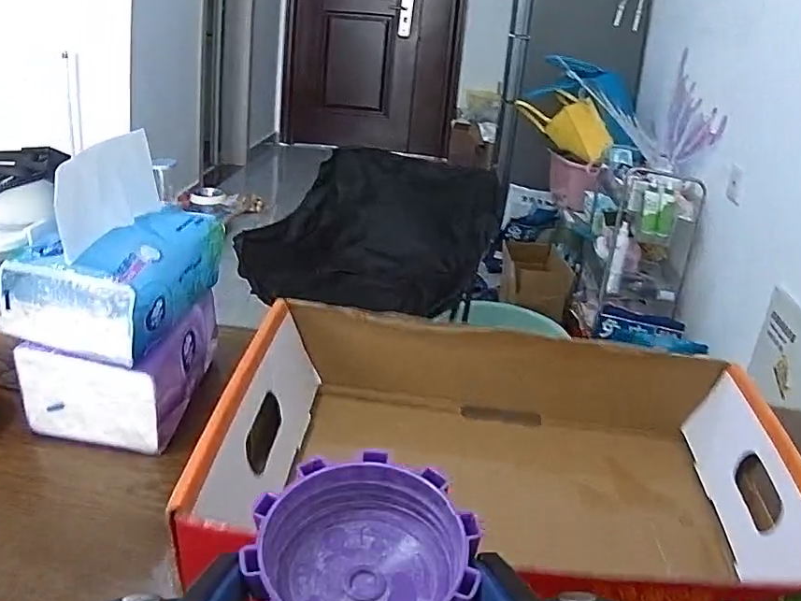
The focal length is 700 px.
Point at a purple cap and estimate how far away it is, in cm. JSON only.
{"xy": [361, 564], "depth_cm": 15.8}
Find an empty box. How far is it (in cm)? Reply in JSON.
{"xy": [646, 371], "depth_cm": 46.9}
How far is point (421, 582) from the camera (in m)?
0.153
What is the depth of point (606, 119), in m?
2.294
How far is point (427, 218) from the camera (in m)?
1.641
